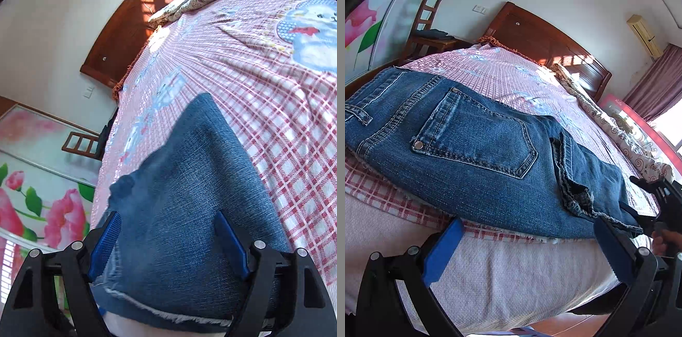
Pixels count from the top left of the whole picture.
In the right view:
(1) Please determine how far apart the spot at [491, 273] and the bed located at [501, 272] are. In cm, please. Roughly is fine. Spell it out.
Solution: One centimetre
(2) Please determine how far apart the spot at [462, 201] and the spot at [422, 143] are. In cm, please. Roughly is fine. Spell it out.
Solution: Six centimetres
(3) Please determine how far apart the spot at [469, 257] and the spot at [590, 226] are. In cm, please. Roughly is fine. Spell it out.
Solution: Fourteen centimetres
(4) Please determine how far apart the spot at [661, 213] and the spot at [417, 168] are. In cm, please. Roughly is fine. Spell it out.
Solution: Thirty-seven centimetres
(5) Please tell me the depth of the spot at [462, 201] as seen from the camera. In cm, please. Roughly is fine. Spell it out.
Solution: Eleven centimetres
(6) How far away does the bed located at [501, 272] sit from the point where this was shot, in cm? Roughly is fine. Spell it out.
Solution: Ten centimetres
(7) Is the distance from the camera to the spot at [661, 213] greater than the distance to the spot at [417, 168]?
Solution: Yes
